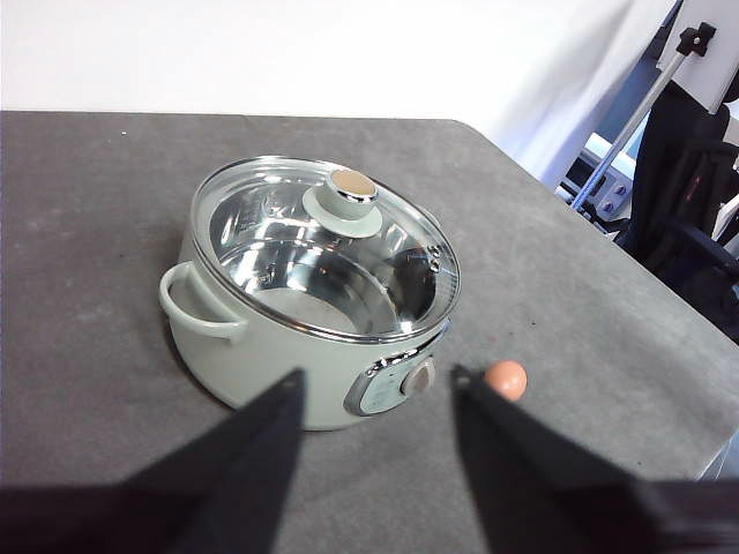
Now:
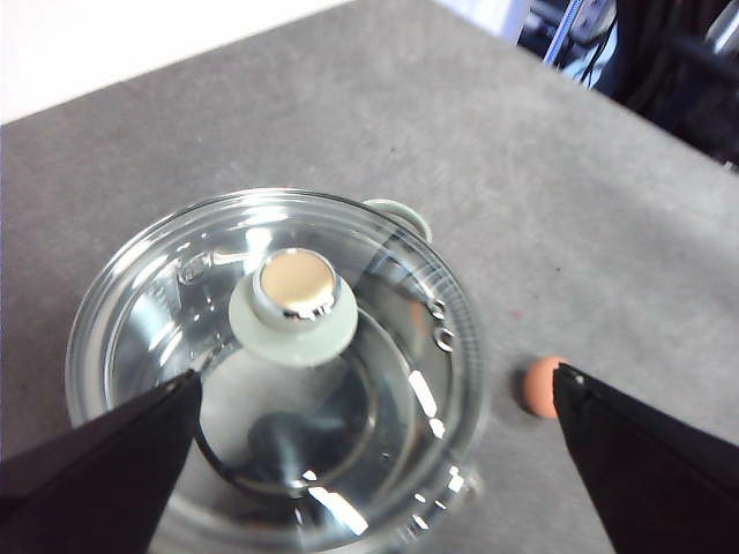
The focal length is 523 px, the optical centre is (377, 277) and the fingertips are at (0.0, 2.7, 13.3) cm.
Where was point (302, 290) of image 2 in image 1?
[354, 190]
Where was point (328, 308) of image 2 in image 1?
[366, 201]
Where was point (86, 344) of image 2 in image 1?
[207, 194]
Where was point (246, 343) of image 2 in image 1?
[310, 213]
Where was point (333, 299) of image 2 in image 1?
[370, 201]
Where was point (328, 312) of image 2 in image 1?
[365, 204]
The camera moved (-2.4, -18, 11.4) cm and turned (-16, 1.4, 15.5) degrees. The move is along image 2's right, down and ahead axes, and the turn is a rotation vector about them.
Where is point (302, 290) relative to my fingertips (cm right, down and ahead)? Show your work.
Match in image 1: (354, 190)
Lens distortion: small
With the camera's turn undone = (354, 190) rotated by (16, -1.4, -15.5) degrees = (293, 42)
Disparity in y = 42 - 290 = -248 px
Pixels from centre = 42 - 277 = -235 px
Depth = (focal length * move down - pixels from centre * move ahead) / disparity = (523 * (-18) - (-235) * 11.4) / (-248) = (-9414 - (-2679)) / (-248) = -6735 / (-248) = 27.2 cm
Right of the camera = (x - centre x) * depth / focal length = (302 - 377) * 27.2 / 523 = -3.9 cm
Down from the camera = (y - centre y) * depth / focal length = (290 - 277) * 27.2 / 523 = 0.7 cm
From the fingertips = (right, down, depth) - fingertips = (-3.9, 0.7, 27.2) - (0.0, 2.7, 13.3) = (-3.9, -2.0, 13.9) cm
Between the fingers? no
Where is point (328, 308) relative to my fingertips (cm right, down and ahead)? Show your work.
Match in image 1: (366, 201)
Lens distortion: small
With the camera's turn undone = (366, 201) rotated by (16, -1.4, -15.5) degrees = (309, 51)
Disparity in y = 51 - 308 = -257 px
Pixels from centre = 51 - 277 = -226 px
Depth = (focal length * move down - pixels from centre * move ahead) / disparity = (523 * (-18) - (-226) * 11.4) / (-257) = (-9414 - (-2576.4)) / (-257) = -6837.6 / (-257) = 26.6 cm
Right of the camera = (x - centre x) * depth / focal length = (328 - 377) * 26.6 / 523 = -2.5 cm
Down from the camera = (y - centre y) * depth / focal length = (308 - 277) * 26.6 / 523 = 1.6 cm
From the fingertips = (right, down, depth) - fingertips = (-2.5, 1.6, 26.6) - (0.0, 2.7, 13.3) = (-2.5, -1.1, 13.3) cm
Between the fingers? no
